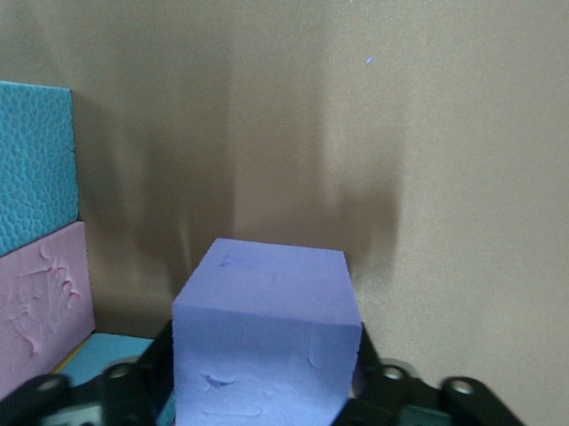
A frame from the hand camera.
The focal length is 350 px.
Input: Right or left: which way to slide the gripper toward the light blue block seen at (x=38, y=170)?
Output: left
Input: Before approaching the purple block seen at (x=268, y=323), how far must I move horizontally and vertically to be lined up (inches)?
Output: right 0.2 / up 1.4
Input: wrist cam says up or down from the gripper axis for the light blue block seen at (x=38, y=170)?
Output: up
